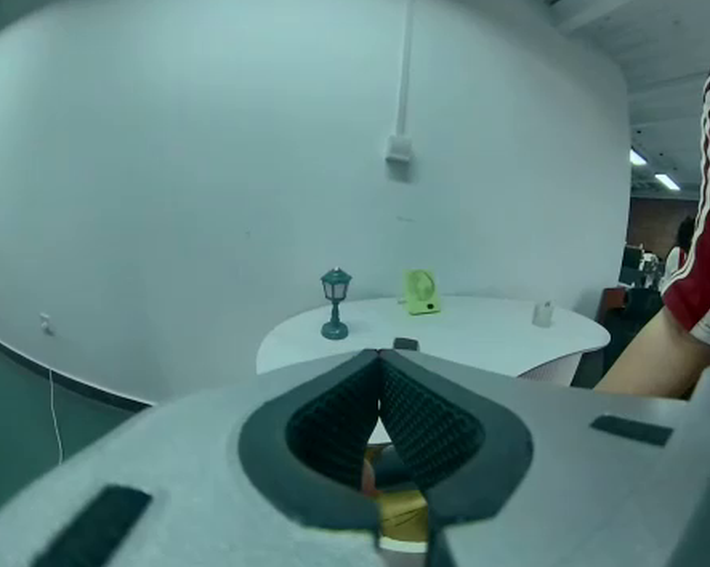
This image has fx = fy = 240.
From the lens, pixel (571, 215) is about 106.5 centimetres away.
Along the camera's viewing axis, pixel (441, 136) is 82.9 centimetres out.
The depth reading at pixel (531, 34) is 68.4 centimetres.
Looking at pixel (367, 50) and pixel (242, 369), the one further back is pixel (242, 369).
